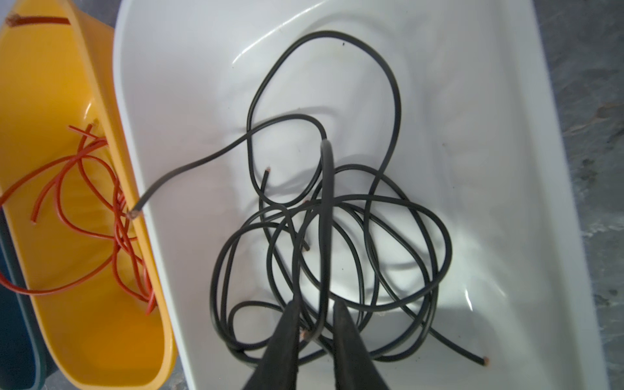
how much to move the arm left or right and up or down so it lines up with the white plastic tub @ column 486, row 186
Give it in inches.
right by 2.7, up by 1.9
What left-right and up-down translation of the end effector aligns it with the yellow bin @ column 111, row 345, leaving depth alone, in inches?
left by 6.8, down by 4.3
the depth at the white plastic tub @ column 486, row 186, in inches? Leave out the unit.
3.5
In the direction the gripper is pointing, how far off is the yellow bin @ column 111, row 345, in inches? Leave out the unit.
2.0
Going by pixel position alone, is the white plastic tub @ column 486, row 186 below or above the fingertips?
above
